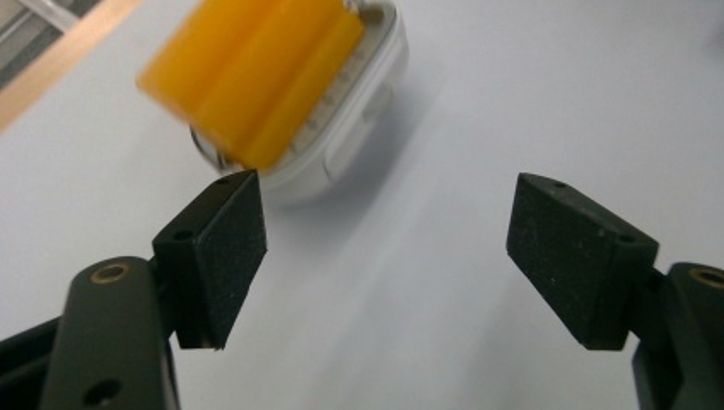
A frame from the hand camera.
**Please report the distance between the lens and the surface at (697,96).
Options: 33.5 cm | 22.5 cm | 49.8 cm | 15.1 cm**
22.5 cm

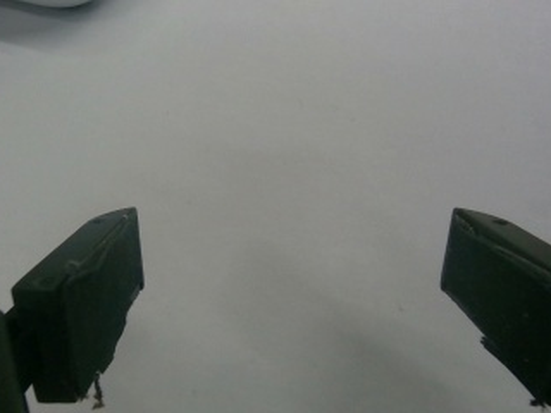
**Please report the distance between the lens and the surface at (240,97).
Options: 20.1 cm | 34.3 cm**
20.1 cm

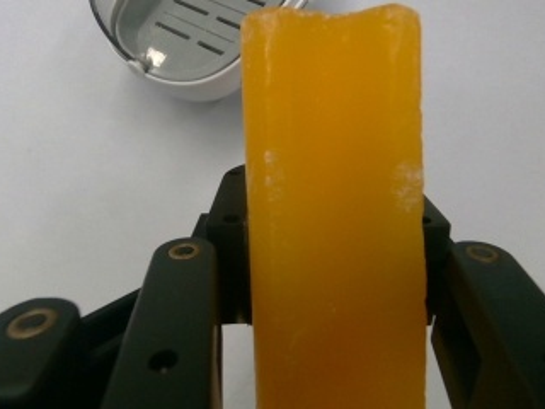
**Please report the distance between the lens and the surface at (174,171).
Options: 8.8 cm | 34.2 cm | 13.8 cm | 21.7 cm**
21.7 cm

